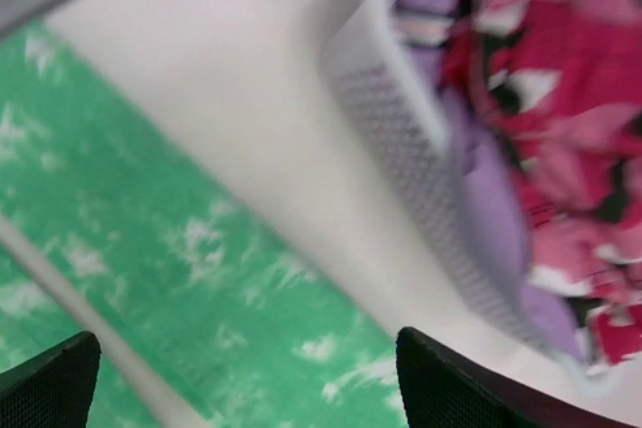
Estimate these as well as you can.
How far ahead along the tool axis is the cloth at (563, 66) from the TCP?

17.8 cm

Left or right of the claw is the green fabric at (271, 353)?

right

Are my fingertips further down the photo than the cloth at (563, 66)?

yes

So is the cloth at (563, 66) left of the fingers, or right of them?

right

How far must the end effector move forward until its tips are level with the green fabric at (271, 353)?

10.3 cm

